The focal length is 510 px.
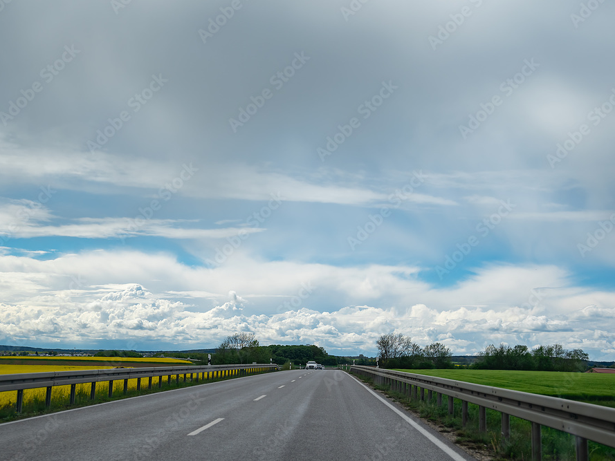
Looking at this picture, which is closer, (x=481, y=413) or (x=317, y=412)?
(x=481, y=413)

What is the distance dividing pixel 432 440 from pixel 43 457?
5971mm

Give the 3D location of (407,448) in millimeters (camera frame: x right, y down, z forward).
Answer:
(1555, 3396, 7847)

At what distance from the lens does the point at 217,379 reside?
32.5 m

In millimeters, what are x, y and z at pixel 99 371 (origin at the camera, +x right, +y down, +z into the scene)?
(-6266, 4277, 15323)

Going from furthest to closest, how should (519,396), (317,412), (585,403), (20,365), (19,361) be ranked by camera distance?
(19,361)
(20,365)
(317,412)
(519,396)
(585,403)

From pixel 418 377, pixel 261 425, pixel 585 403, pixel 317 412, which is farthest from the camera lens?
pixel 418 377

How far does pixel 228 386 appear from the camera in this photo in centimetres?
2372

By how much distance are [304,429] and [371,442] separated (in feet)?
5.61

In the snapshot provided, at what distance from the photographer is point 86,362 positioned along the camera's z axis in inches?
2265

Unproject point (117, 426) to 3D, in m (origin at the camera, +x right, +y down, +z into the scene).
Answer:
(-3.64, 3.75, 9.70)

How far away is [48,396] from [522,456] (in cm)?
1098

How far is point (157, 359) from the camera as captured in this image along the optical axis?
76.4 m

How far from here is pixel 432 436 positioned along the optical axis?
29.8 feet

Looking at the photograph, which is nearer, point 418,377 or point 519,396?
point 519,396

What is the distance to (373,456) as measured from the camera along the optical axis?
7.23 m

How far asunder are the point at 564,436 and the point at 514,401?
249 cm

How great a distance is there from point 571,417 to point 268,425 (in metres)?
6.00

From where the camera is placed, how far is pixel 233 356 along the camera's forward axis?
209 feet

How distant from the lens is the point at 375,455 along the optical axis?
732 centimetres

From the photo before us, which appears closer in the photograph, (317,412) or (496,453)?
(496,453)

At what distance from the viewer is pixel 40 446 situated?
297 inches

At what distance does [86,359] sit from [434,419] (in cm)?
6909
